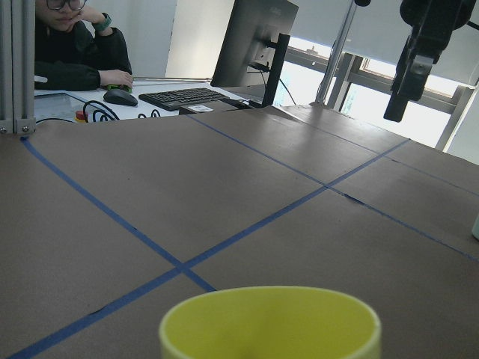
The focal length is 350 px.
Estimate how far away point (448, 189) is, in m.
0.857
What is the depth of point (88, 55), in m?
1.342
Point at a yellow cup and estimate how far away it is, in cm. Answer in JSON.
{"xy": [251, 321], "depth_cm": 14.9}
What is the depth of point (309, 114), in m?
1.234
